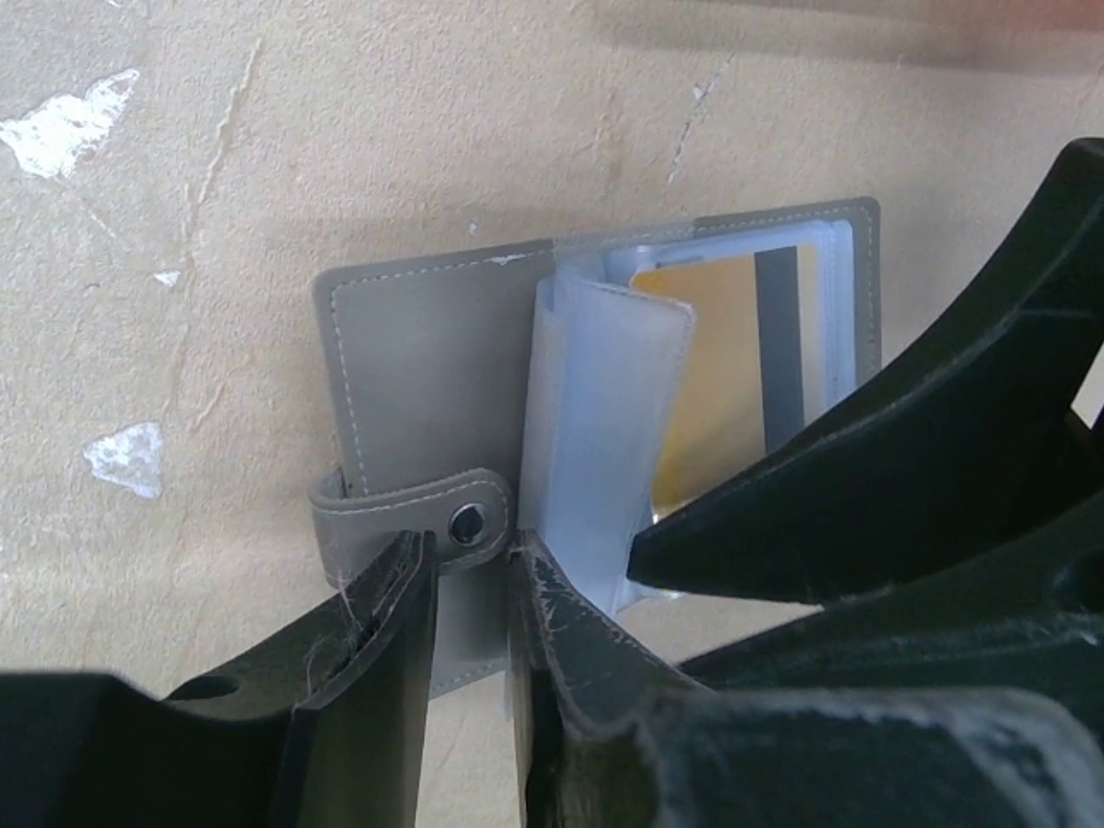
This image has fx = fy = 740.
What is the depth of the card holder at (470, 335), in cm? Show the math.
Actual size ~ 8.6 cm
Edge pixels: (578, 237), (628, 601)
Apparent size = sqrt((628 - 578)**2 + (601 - 237)**2) = 367 px
Distance = focal length * actual size / apparent size = 740 * 8.6 / 367 = 17.3 cm
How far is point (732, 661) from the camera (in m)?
0.122
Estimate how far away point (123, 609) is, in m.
0.173
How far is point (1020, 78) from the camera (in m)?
0.215
